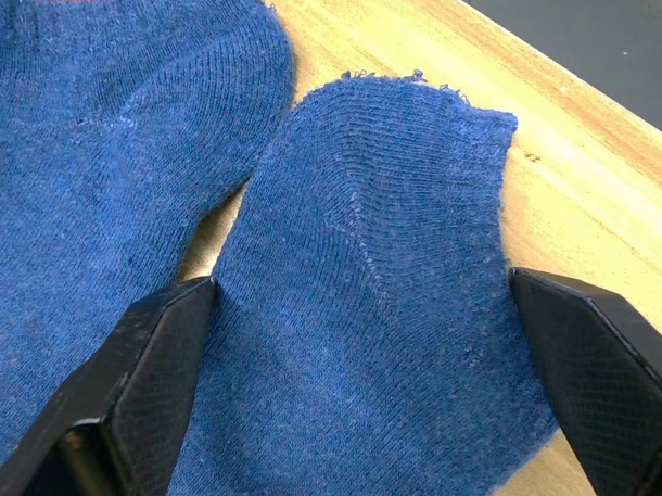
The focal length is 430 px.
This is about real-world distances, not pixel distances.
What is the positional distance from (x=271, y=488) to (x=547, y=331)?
0.07 meters

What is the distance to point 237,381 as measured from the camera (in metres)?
0.10

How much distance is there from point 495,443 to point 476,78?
89 millimetres

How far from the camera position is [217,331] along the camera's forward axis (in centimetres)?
10.0

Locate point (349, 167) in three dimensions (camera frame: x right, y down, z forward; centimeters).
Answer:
(0.4, -1.9, 9.9)

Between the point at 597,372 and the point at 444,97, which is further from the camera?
the point at 444,97

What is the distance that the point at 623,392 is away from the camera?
65 millimetres

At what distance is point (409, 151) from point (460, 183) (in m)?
0.01

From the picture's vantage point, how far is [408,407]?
0.306ft

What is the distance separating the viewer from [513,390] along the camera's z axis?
0.09 meters

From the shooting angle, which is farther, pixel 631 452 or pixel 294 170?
pixel 294 170

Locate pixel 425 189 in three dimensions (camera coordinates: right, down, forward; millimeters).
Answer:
(22, -14, 100)

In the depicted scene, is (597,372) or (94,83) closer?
(597,372)

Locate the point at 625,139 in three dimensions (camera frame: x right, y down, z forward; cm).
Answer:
(7.7, -2.8, 11.0)

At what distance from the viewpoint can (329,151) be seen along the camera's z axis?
0.10 metres

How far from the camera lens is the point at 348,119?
10.2 centimetres

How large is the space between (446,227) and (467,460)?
0.05m

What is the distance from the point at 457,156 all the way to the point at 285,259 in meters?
0.05

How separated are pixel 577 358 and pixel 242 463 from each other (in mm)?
72

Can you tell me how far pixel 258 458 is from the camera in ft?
0.31

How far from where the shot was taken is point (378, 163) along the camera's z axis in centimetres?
10.0
